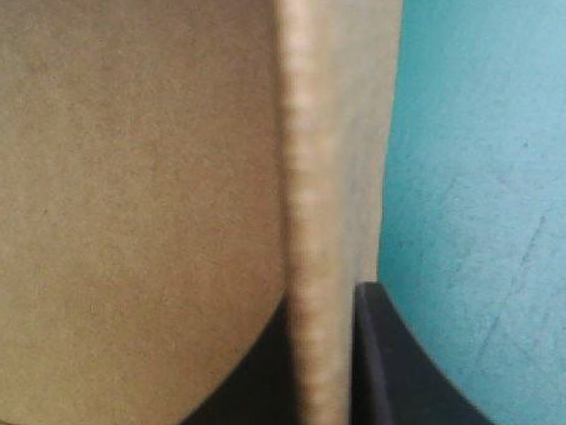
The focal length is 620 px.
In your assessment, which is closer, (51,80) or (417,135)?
(51,80)

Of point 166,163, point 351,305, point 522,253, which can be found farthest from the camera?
point 522,253

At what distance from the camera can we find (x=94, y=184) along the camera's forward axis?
0.195m

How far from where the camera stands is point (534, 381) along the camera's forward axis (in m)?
0.282

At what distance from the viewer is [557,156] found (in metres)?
0.302

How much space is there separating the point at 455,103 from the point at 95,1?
20.6cm

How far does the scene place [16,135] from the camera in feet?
0.647

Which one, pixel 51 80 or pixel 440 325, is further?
pixel 440 325

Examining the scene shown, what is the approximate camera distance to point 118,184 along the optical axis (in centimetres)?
19.3

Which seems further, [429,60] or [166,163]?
[429,60]

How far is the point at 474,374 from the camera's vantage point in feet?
0.953

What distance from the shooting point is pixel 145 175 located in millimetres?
190

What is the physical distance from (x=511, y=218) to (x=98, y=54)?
0.693ft

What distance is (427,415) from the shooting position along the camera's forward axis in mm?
77

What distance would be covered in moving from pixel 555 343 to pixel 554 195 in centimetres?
7.0

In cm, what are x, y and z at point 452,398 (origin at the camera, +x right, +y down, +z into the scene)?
(2.2, 2.4, 8.1)

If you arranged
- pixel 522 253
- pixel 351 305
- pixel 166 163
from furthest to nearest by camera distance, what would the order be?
pixel 522 253
pixel 166 163
pixel 351 305

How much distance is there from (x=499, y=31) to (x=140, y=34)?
0.223 m

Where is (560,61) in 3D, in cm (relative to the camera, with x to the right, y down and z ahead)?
(14.6, -7.9, 31.3)

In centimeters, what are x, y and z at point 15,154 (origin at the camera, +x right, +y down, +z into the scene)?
(-8.3, -1.8, 20.0)

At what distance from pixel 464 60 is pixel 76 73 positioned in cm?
21.7

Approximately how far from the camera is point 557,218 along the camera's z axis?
0.969ft

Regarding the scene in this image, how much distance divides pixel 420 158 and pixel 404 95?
37 millimetres
